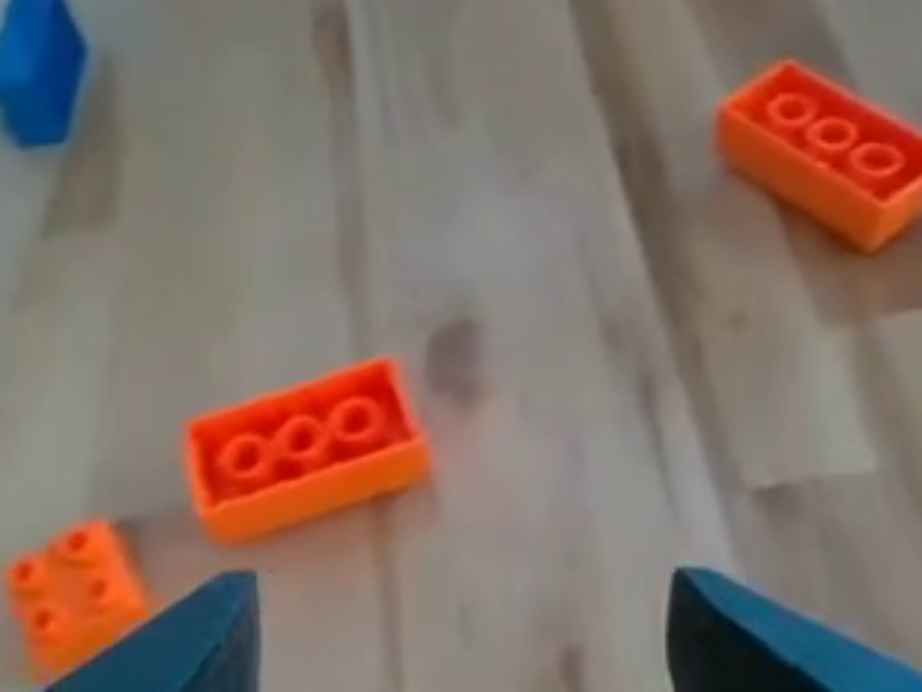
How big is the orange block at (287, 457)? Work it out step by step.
Physical size ≈ 6.4 cm
Endpoints: (192, 489), (413, 416)
Apparent size = √((413 − 192)² + (489 − 416)²) = 233 px
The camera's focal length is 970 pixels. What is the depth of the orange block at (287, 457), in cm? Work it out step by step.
Depth = focal length × physical size / apparent size = 970 × 6.4 / 233 = 26.6 cm
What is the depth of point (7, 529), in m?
0.296
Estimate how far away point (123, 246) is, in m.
0.356
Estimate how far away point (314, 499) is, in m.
0.268
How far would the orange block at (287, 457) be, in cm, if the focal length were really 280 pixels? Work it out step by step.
Depth = focal length × physical size / apparent size = 280 × 6.4 / 233 = 7.7 cm
